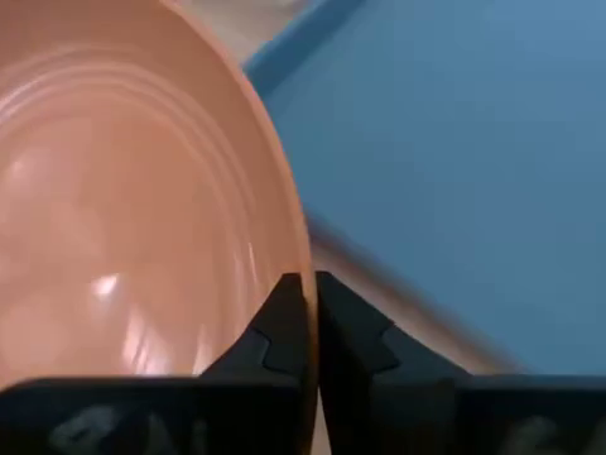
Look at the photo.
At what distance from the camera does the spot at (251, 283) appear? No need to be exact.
12 centimeters
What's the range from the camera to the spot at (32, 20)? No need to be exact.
14 centimeters
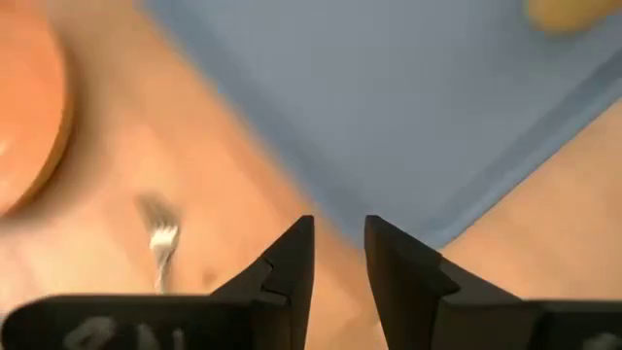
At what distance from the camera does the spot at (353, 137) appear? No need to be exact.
27 centimeters
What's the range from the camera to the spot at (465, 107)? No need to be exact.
25 centimeters
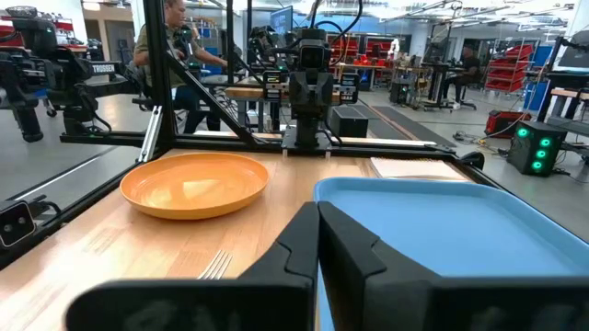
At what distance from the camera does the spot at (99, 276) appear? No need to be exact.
33 centimeters
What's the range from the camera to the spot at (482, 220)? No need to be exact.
48 centimeters
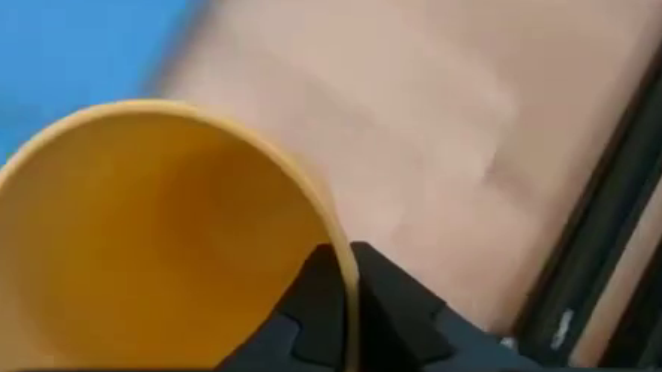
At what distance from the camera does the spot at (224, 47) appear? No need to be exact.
21 centimeters
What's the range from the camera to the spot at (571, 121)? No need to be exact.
24 centimeters
